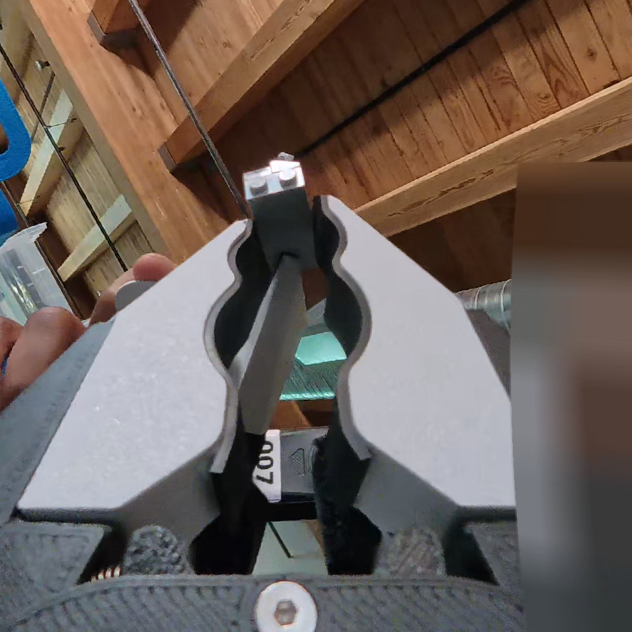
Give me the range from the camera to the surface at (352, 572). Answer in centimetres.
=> 23.3 centimeters
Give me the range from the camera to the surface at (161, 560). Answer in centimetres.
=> 6.0 centimeters
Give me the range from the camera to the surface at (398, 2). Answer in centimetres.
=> 254.5 centimeters
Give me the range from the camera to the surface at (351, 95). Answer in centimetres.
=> 301.5 centimeters
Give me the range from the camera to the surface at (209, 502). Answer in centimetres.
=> 7.5 centimeters
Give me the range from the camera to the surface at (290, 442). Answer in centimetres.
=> 27.9 centimeters
